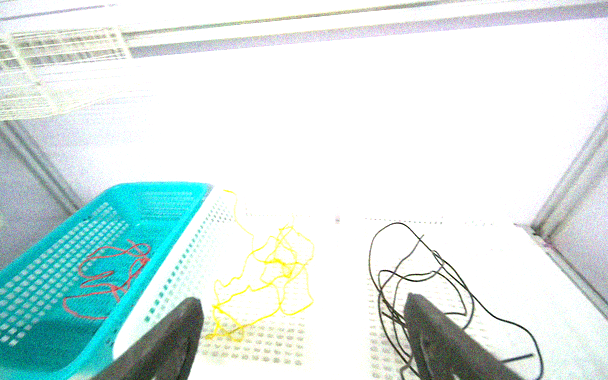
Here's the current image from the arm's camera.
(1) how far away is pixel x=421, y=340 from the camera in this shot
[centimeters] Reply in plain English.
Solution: That's 8.6 cm.
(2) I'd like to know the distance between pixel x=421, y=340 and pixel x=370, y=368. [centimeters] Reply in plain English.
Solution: About 28.3 cm, straight-line.
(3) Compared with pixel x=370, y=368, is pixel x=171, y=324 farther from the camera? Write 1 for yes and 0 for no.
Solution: 0
